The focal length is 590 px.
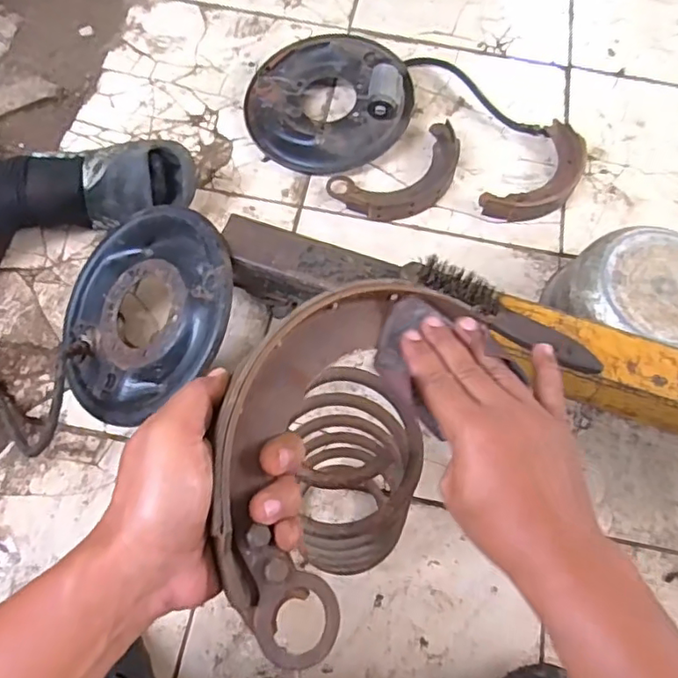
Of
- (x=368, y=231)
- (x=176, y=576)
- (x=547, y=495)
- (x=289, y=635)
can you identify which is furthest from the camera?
(x=368, y=231)

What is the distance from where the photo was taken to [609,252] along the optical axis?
750 mm

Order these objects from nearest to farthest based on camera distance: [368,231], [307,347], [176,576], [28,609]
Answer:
[28,609] → [176,576] → [307,347] → [368,231]

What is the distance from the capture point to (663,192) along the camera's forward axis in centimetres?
93.9

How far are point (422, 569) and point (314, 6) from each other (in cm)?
97.4

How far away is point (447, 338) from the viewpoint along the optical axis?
36.3cm

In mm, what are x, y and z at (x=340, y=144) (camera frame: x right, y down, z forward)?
(2, -304, 918)

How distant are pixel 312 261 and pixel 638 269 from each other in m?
0.412

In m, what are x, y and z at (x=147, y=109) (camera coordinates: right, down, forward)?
(-0.318, -0.382, 0.978)

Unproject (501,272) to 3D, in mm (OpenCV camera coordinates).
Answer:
(241, -99, 875)

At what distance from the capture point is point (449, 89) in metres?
1.013

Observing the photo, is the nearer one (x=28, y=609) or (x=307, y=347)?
(x=28, y=609)

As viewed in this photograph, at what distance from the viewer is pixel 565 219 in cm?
91.5

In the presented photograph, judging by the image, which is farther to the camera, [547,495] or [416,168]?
[416,168]

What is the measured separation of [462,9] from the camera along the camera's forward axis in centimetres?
109.1

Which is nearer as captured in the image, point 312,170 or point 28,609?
point 28,609

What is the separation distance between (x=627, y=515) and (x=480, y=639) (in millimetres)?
243

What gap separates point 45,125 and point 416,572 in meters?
0.884

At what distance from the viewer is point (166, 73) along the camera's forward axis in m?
1.007

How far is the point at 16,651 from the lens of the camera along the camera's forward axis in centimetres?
23.6

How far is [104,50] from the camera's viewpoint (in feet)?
3.343

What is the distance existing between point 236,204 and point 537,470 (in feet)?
2.344

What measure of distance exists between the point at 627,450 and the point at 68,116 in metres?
0.989
